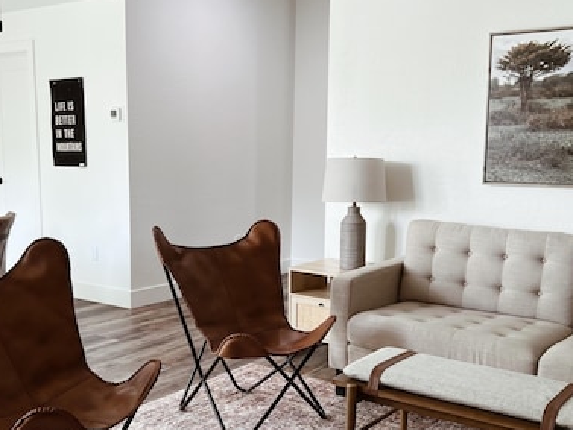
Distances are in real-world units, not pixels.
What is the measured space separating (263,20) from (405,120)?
2.80 meters

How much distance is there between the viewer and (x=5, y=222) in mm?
4193

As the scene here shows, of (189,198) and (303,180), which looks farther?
(303,180)

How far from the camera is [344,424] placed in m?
3.27

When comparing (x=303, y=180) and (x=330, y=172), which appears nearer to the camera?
(x=330, y=172)

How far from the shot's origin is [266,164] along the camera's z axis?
22.2ft

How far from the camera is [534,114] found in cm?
383

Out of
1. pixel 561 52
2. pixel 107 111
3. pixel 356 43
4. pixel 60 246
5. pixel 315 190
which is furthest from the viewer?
pixel 315 190

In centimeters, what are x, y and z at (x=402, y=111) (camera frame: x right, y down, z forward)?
(70, -63, 431)

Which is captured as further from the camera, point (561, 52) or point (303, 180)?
point (303, 180)

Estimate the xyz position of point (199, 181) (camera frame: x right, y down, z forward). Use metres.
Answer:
(-0.75, -0.29, 6.04)

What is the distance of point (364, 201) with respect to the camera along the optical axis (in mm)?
4078

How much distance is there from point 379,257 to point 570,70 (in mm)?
1541

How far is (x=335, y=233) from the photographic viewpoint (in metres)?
4.58

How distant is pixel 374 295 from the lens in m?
3.73

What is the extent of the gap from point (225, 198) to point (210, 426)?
3.32 m

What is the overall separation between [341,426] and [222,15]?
4.10m

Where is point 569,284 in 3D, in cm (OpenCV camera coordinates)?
(142, 35, 351)

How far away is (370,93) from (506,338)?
189 cm

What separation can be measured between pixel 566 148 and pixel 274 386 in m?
2.01

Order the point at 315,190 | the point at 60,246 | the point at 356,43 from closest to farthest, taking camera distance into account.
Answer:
the point at 60,246 < the point at 356,43 < the point at 315,190

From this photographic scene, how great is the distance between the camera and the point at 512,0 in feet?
12.8

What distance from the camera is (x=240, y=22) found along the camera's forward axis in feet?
20.9
